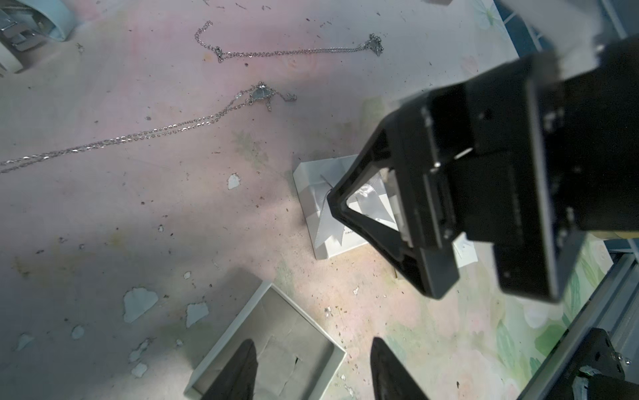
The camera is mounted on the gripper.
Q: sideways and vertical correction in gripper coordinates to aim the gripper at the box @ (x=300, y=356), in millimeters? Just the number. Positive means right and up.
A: (-9, -75)
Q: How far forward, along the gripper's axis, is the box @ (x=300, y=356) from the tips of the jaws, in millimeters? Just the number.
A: 42
